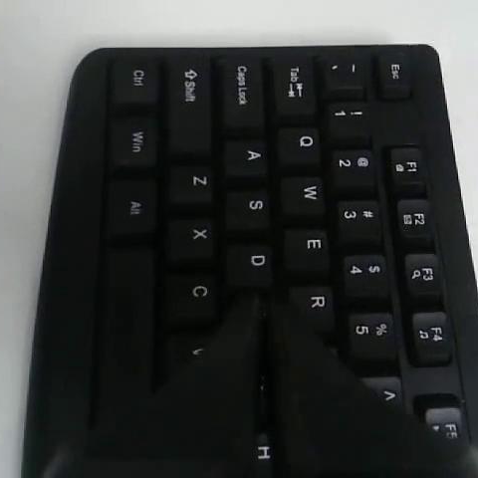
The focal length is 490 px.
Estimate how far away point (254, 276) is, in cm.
15.9
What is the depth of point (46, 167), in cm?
18.5
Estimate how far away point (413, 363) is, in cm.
15.5
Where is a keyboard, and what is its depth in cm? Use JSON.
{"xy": [284, 173], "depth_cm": 17.1}
